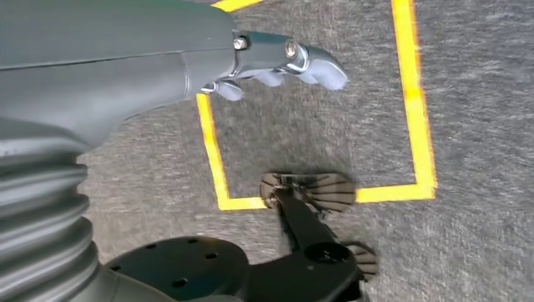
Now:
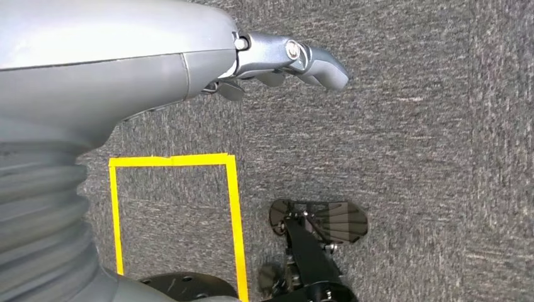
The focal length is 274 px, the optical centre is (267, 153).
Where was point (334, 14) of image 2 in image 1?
out of view
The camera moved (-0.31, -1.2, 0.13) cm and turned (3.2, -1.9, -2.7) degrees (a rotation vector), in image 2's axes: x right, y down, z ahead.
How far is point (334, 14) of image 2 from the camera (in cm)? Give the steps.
Match in image 1: out of view, so can't triangulate
Depth ~ 43.6 cm
